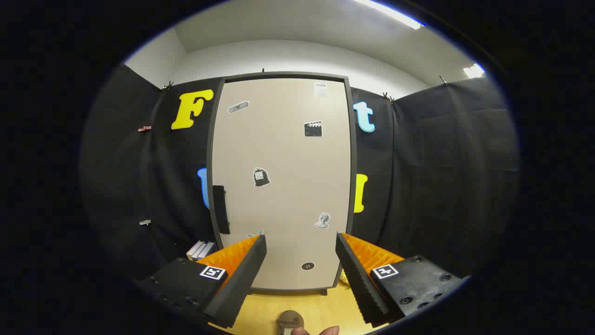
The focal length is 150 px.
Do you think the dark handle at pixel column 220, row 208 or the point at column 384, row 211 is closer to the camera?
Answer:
the dark handle at pixel column 220, row 208
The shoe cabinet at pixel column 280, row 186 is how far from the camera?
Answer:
37.6 cm
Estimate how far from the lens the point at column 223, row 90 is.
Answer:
35.4 cm
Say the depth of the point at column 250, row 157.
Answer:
36.8 cm
